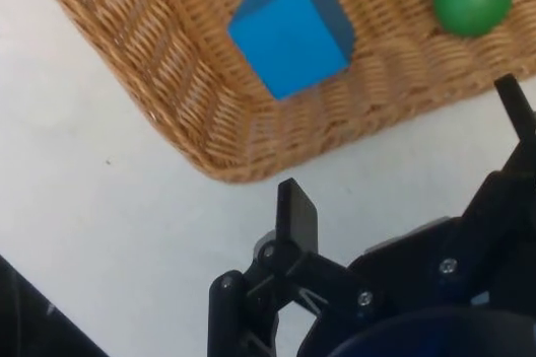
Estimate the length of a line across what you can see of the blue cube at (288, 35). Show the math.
Actual size ≈ 6.4 cm
Endpoints: (247, 59), (339, 7)
Apparent size = √((339 - 247)² + (59 - 7)²) = 106 px
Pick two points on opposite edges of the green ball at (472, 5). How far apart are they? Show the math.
Actual size ≈ 4.1 cm
Endpoints: (433, 5), (512, 5)
Apparent size = 512 - 433 = 79 px
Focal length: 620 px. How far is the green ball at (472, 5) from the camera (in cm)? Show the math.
Distance = focal length · actual size / apparent size = 620 · 4.1 / 79 = 32.2 cm
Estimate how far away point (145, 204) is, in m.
0.504
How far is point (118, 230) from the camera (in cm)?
52.6
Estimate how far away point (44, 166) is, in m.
0.494
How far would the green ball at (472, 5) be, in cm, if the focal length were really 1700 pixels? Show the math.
Distance = focal length · actual size / apparent size = 1700 · 4.1 / 79 = 88.2 cm
